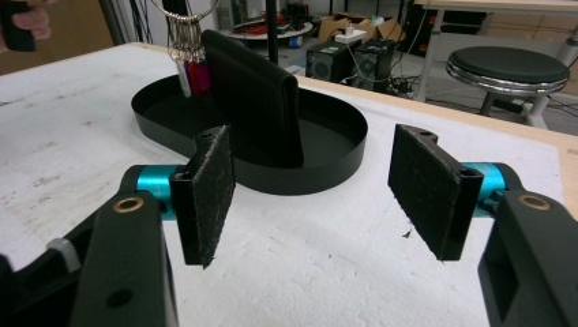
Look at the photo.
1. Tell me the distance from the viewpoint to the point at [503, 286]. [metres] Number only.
0.067
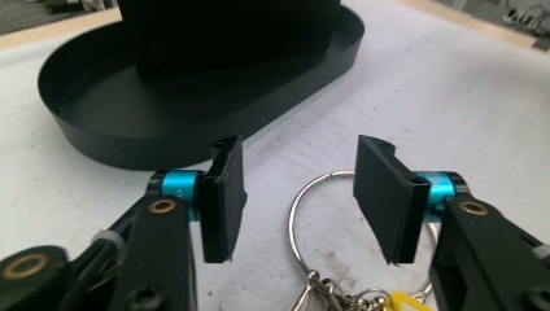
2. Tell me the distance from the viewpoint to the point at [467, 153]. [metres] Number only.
0.216
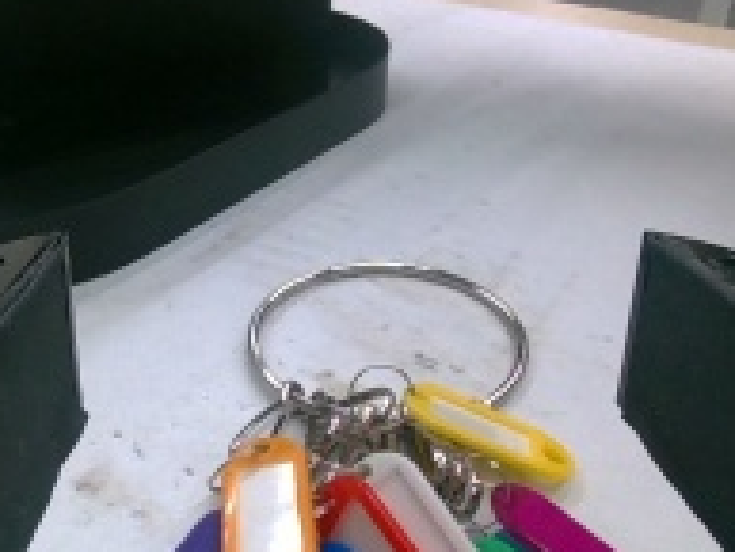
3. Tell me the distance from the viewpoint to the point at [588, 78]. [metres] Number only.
0.484
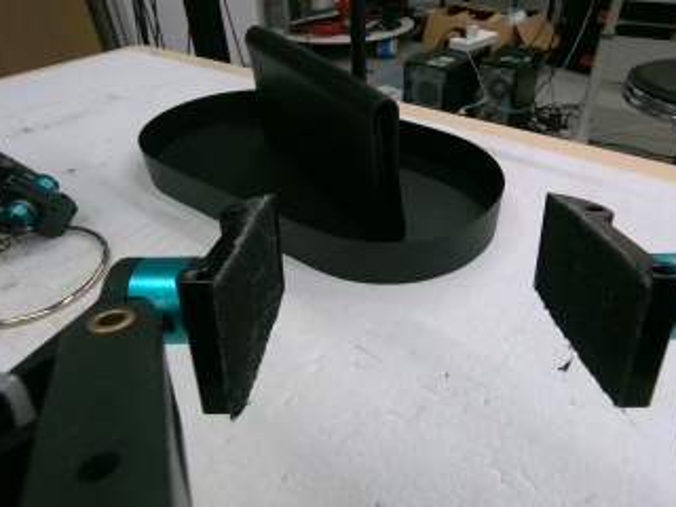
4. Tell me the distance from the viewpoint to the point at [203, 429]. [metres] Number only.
0.198
